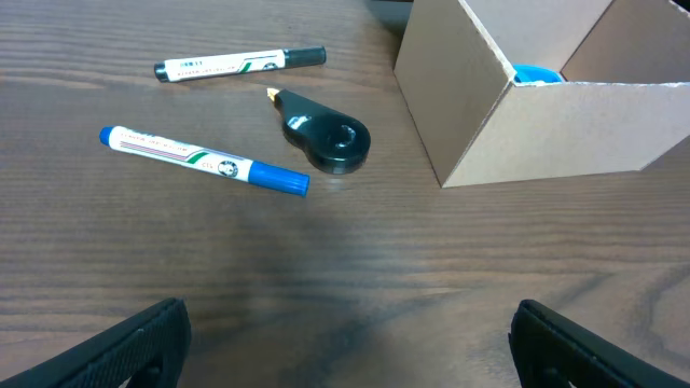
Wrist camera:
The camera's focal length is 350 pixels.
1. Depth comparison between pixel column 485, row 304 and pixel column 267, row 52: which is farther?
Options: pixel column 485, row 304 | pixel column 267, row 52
pixel column 267, row 52
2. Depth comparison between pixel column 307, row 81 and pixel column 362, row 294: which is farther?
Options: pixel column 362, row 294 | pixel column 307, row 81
pixel column 307, row 81
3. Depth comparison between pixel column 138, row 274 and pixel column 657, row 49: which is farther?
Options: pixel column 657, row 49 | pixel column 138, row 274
pixel column 657, row 49
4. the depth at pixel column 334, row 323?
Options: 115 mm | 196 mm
196 mm
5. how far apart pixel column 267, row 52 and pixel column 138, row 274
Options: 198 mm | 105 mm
198 mm
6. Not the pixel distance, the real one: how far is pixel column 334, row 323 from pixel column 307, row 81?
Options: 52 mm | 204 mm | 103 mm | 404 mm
204 mm
